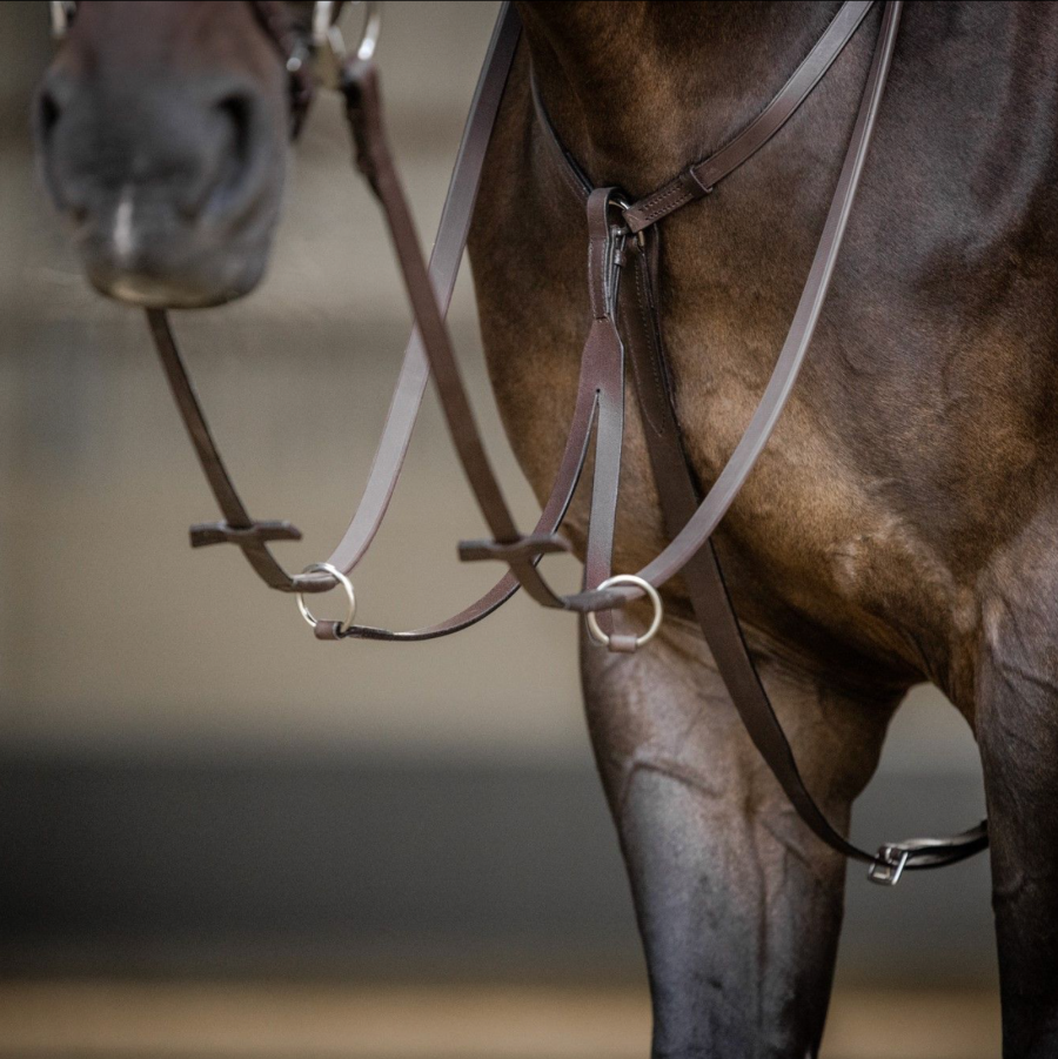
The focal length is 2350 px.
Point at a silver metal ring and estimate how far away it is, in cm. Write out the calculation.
Position in the image: (634, 584)
Edges: (590, 635), (656, 589)
Span in pixels = sqrt((656 - 590)^2 + (635 - 589)^2) = 80 px
Real span ≈ 4.5 cm
Distance from the camera = focal length * real span / span in pixels = 2350 * 4.5 / 80 = 132.2 cm
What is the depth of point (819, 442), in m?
1.42
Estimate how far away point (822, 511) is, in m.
1.42
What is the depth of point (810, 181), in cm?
139.7
